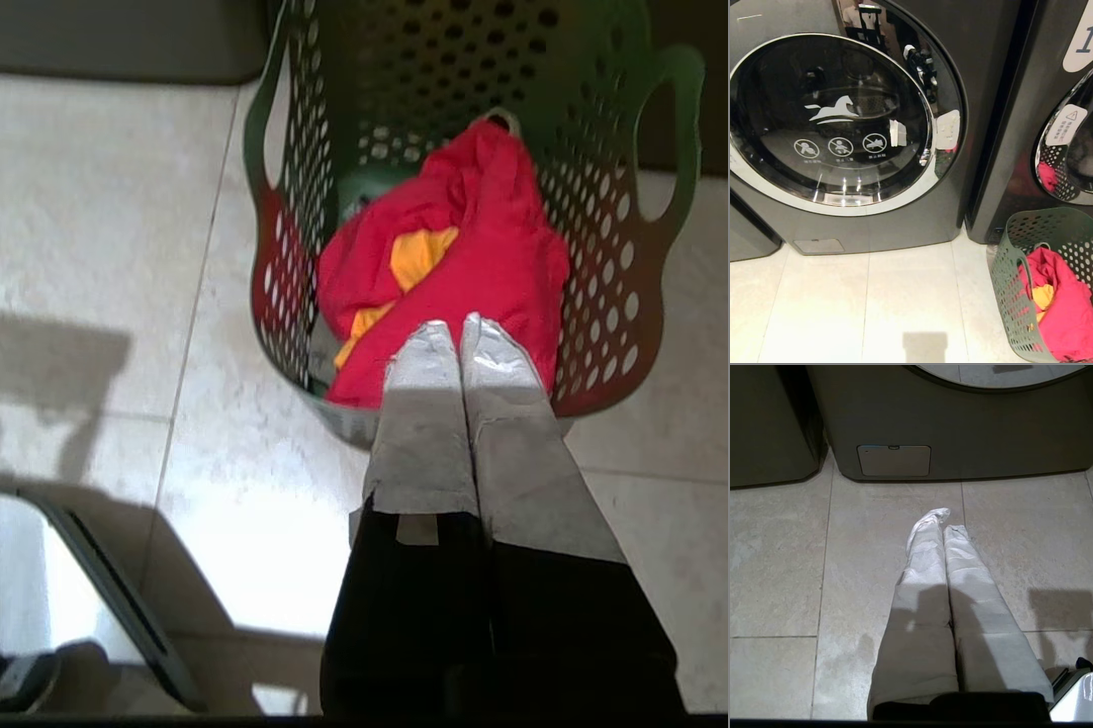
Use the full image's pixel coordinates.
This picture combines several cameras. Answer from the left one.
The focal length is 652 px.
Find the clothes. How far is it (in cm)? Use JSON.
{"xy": [492, 242], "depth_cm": 58.3}
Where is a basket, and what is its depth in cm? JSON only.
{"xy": [623, 262], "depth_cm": 49.7}
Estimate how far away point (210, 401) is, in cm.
71.4
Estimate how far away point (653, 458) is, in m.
0.752
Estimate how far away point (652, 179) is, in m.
0.868
